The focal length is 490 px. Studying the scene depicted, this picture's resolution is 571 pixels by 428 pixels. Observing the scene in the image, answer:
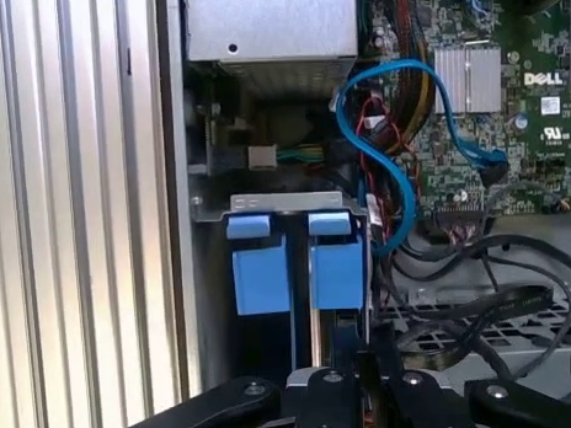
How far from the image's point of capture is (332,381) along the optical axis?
0.10 metres

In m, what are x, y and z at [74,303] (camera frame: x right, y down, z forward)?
(-0.149, 0.063, 0.358)

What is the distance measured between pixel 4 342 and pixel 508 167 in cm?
37.5

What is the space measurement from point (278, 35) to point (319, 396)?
12.8 centimetres

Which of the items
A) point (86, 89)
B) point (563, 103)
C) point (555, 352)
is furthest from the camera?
point (86, 89)

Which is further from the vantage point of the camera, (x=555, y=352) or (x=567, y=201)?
(x=567, y=201)

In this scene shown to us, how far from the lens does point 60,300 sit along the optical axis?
1.175 ft

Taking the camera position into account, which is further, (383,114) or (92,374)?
(92,374)

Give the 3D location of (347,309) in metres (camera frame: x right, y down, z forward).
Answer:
(0.026, 0.039, 0.200)

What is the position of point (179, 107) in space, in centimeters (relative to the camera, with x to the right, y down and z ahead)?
(-3.7, -3.8, 17.4)

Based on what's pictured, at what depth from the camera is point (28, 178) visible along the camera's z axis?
13.70 inches

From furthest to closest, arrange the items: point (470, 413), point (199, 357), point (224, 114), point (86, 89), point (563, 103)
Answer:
1. point (86, 89)
2. point (563, 103)
3. point (224, 114)
4. point (199, 357)
5. point (470, 413)

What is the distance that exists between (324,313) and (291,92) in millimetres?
129

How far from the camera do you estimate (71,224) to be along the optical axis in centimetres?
35.2

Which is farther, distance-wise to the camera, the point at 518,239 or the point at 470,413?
the point at 518,239

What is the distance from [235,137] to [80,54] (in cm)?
17.9

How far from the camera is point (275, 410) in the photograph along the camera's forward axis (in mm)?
100

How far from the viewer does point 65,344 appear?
14.24 inches

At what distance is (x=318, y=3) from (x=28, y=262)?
28.6 cm

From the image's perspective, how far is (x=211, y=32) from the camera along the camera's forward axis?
17.5cm

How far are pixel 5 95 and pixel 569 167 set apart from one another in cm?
39.0

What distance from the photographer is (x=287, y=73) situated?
0.677 feet

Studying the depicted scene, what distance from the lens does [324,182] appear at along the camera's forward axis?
0.28 meters
